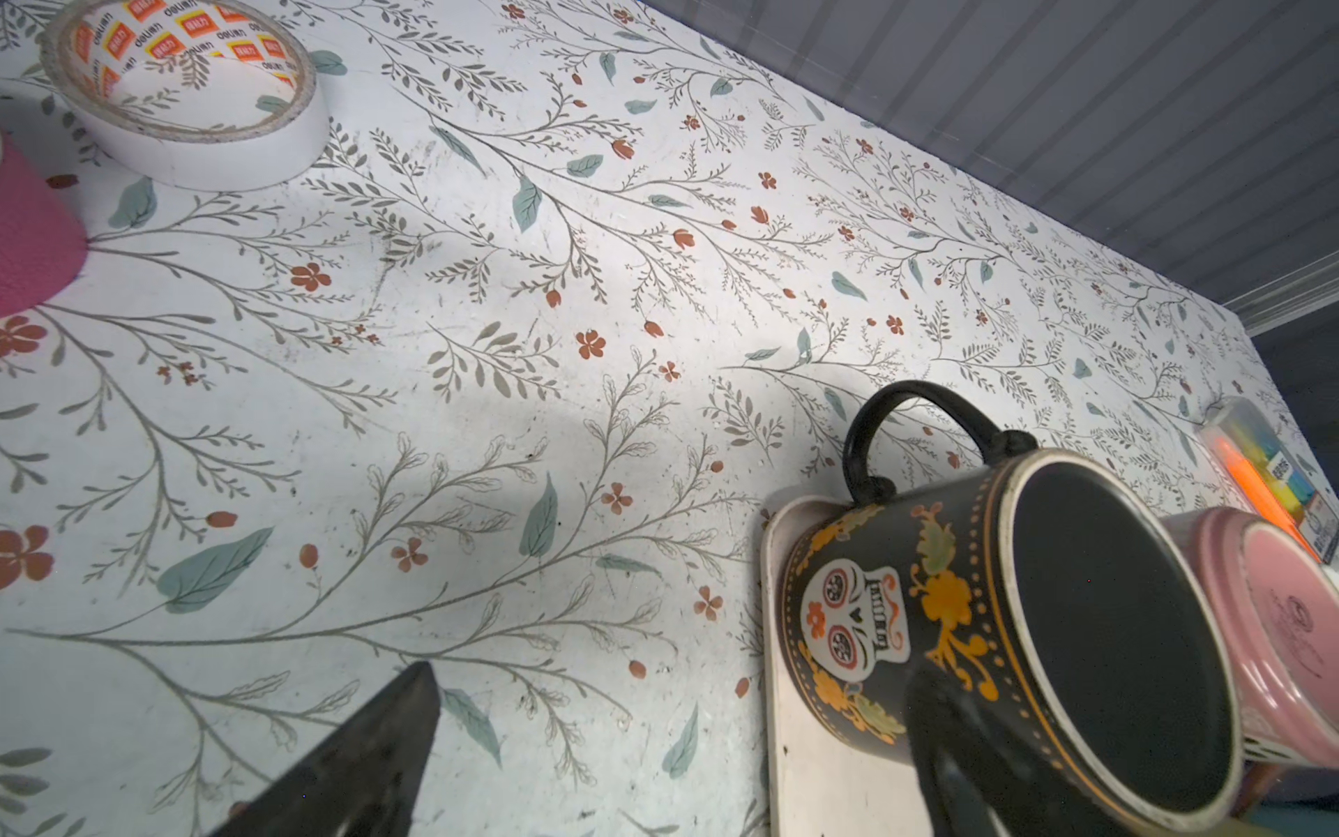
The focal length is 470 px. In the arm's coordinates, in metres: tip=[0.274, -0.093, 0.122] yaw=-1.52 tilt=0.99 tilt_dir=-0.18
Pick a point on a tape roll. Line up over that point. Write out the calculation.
Tape roll: at (188, 79)
Going straight down, the gripper lands at: (570, 689)
Gap right in the image ≈ -0.208 m
Gap up in the image ≈ 0.244 m
Image right, in the arm's axes = (cos(yaw), sin(yaw)) = (cos(-1.52), sin(-1.52)) = (0.051, -0.999)
Image up, in the arm's axes = (-sin(yaw), cos(yaw)) = (0.999, 0.051)
Move = gap right × image right + gap up × image up = -0.208 × (0.051, -0.999) + 0.244 × (0.999, 0.051) = (0.233, 0.220) m
Goal = tip + move = (0.274, -0.093) + (0.233, 0.220) = (0.507, 0.127) m
Distance to move = √(0.233² + 0.220²) = 0.320 m
Lined up already (within 0.02 m)? 0.320 ≥ 0.02, so no
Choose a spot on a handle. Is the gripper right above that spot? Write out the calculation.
Handle: at (997, 443)
Going straight down, the gripper lands at: (570, 689)
Gap right in the image ≈ 0.137 m
Gap up in the image ≈ 0.077 m
Image right, in the arm's axes = (cos(yaw), sin(yaw)) = (cos(-1.52), sin(-1.52)) = (0.051, -0.999)
Image up, in the arm's axes = (-sin(yaw), cos(yaw)) = (0.999, 0.051)
Move = gap right × image right + gap up × image up = 0.137 × (0.051, -0.999) + 0.077 × (0.999, 0.051) = (0.084, -0.133) m
Goal = tip + move = (0.274, -0.093) + (0.084, -0.133) = (0.358, -0.226) m
Distance to move = √(0.084² + (-0.133)²) = 0.157 m
Lined up (within 0.02 m)? 0.157 ≥ 0.02, so no
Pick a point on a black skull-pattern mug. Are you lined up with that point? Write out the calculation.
Black skull-pattern mug: at (1015, 579)
Going straight down, the gripper lands at: (570, 689)
Gap right in the image ≈ 0.104 m
Gap up in the image ≈ 0.026 m
Image right, in the arm's axes = (cos(yaw), sin(yaw)) = (cos(-1.52), sin(-1.52)) = (0.051, -0.999)
Image up, in the arm's axes = (-sin(yaw), cos(yaw)) = (0.999, 0.051)
Move = gap right × image right + gap up × image up = 0.104 × (0.051, -0.999) + 0.026 × (0.999, 0.051) = (0.031, -0.103) m
Goal = tip + move = (0.274, -0.093) + (0.031, -0.103) = (0.305, -0.196) m
Distance to move = √(0.031² + (-0.103)²) = 0.108 m
Lined up (within 0.02 m)? 0.108 ≥ 0.02, so no
